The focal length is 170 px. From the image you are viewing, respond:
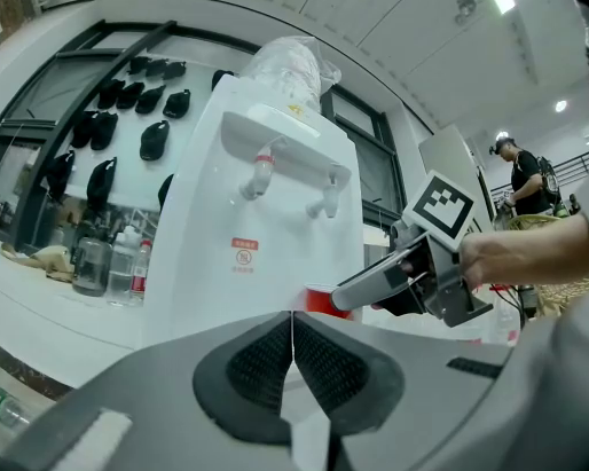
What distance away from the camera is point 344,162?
0.983 ft

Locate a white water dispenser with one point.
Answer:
(219, 280)

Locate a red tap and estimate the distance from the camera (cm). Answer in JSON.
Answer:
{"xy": [258, 172], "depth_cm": 18.7}

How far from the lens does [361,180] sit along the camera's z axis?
1.298 metres

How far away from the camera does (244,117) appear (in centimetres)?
20.1

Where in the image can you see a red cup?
(322,303)

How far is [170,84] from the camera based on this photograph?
2.506 feet

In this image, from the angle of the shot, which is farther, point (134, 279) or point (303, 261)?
point (134, 279)

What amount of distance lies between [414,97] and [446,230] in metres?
2.938

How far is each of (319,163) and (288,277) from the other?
196 mm

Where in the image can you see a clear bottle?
(123, 265)

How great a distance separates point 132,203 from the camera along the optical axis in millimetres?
629

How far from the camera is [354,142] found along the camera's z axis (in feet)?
4.505

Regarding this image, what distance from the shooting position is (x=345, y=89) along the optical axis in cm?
159.8

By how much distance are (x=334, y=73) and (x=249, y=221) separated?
0.684 metres

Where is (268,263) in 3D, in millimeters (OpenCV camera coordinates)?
(-33, 36, 222)

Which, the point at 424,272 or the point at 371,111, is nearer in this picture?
the point at 424,272

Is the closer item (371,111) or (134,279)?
(134,279)

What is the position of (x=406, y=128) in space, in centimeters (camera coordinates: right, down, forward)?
(125.0, -116.6, 154.0)

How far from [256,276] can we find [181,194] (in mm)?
127

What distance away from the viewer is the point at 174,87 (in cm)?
78.0
